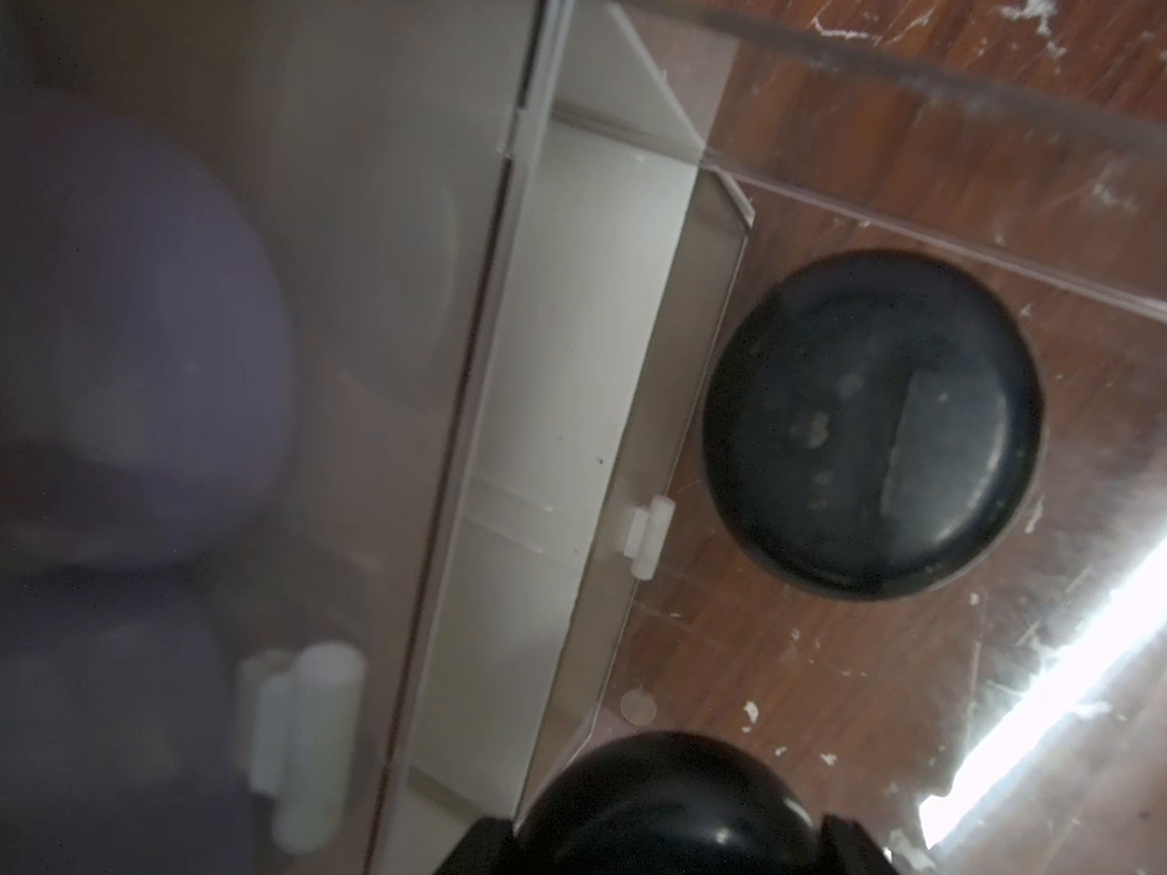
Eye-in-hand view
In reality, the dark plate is 47 mm wide.
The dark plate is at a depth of 80 mm.
